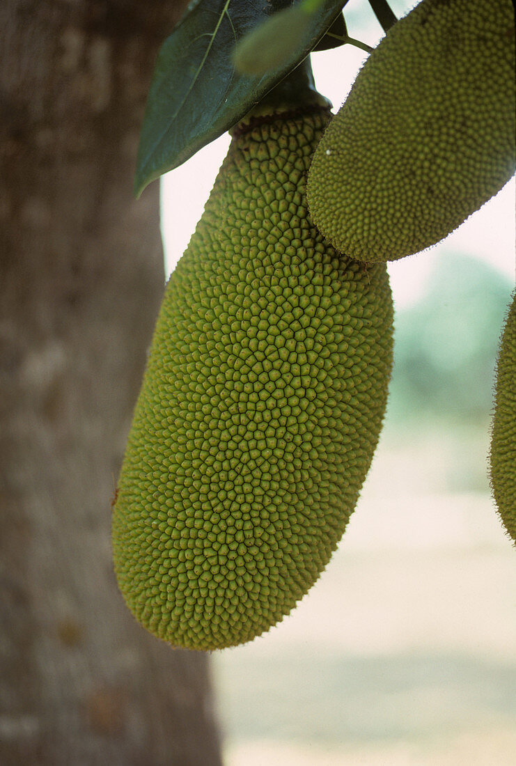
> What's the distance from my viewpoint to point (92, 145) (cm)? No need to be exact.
110
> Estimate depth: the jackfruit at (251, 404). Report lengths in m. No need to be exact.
0.80
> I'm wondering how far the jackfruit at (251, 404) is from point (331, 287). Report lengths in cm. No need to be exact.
10
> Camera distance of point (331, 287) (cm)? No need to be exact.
80
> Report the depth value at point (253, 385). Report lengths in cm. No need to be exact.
80
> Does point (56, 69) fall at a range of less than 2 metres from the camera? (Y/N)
Y
